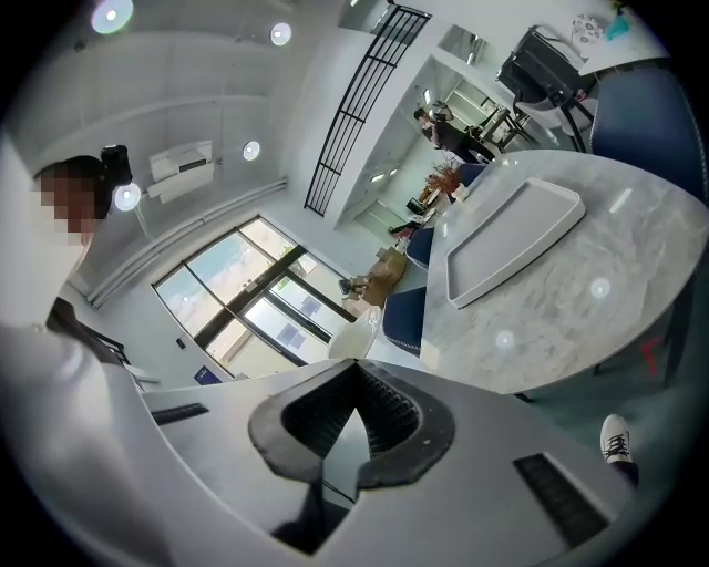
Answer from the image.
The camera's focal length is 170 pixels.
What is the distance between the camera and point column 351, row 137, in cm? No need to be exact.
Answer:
334 centimetres.
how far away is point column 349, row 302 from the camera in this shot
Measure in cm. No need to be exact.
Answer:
378 centimetres.
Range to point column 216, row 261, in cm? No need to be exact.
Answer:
322 centimetres.
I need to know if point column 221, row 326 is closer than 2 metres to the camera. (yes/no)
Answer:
No.
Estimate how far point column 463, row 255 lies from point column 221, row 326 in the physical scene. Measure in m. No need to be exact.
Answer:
3.79 metres.
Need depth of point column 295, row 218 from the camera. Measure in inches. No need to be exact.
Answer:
181 inches.
